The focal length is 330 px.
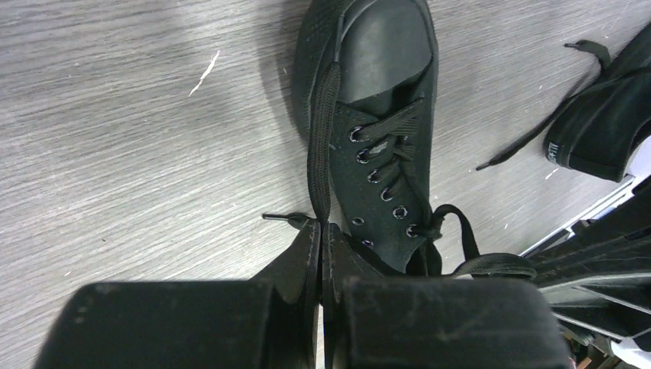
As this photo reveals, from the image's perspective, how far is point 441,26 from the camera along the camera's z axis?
0.218 meters

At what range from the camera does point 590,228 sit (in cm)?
16.0

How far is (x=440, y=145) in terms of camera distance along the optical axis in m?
0.281

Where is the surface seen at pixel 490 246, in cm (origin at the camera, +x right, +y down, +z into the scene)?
(22.4, 8.2, 44.6)

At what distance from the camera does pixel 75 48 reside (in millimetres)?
131

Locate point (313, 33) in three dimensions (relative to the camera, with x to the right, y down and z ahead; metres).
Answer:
(-0.005, -0.067, 0.147)

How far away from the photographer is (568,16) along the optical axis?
28.3 centimetres

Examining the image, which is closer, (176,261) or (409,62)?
(409,62)

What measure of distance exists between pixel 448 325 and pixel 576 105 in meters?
0.421

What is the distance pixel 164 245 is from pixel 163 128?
0.073 m

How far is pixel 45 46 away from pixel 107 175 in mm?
59

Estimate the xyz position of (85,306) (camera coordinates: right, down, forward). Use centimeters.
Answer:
(-2.4, 1.2, 3.3)

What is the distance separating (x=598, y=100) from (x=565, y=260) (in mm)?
281

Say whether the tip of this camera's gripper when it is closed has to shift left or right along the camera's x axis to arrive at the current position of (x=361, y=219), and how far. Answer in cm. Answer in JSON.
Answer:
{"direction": "right", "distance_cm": 2.6}

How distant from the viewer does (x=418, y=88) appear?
17.6 cm

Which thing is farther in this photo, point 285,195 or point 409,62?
point 285,195

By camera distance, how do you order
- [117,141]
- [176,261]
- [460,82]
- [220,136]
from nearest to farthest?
[117,141] < [220,136] < [176,261] < [460,82]

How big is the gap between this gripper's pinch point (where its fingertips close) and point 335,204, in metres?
0.067

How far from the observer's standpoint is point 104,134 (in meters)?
0.150

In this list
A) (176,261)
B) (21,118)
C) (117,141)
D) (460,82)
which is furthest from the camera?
(460,82)

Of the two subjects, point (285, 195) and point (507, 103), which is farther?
point (507, 103)

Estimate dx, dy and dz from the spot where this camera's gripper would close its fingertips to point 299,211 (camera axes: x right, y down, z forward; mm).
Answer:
(-16, 0, 87)

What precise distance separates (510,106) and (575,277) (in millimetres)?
201

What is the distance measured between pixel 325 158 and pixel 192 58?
0.079 meters

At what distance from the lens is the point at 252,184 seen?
0.672 ft

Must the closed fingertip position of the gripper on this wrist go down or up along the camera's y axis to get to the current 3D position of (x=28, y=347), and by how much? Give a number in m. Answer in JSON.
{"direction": "down", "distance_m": 0.072}

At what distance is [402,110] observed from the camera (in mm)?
173
